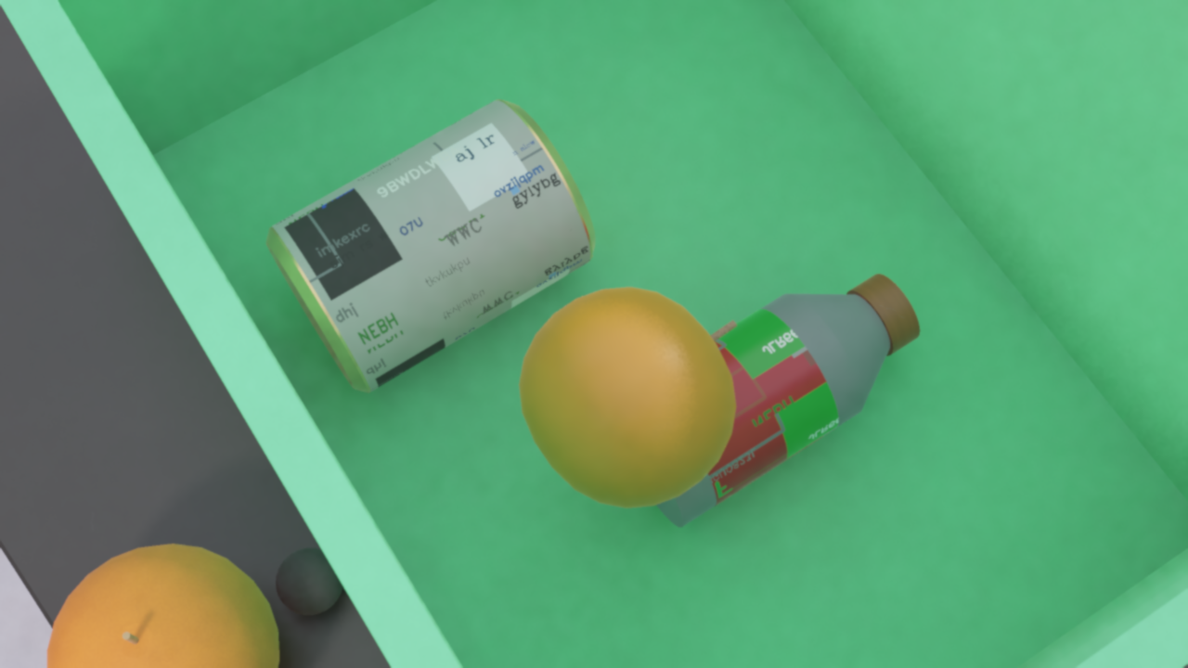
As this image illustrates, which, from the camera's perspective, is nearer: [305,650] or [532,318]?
[305,650]

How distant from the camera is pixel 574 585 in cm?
57.6

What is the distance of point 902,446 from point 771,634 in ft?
0.304

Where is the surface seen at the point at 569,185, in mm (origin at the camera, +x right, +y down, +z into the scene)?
(-9, -56, 562)

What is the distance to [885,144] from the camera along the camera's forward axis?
642 millimetres

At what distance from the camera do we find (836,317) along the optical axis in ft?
1.837

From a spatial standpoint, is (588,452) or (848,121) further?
(848,121)

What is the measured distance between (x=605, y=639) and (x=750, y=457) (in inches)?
3.58

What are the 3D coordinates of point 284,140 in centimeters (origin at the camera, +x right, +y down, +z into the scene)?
(-13.4, -8.4, 64.4)

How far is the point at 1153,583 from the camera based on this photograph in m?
0.495

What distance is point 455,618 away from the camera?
1.877 ft

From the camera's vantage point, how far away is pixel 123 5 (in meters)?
0.552

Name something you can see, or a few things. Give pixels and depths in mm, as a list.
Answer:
- ball (307, 582): 555 mm
- bottle (798, 379): 549 mm

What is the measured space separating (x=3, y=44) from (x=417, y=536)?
29.7cm

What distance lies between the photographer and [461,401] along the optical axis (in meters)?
0.602

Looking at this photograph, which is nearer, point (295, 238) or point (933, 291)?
point (295, 238)

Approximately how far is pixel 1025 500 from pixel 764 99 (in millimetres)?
203

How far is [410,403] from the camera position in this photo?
1.976 feet
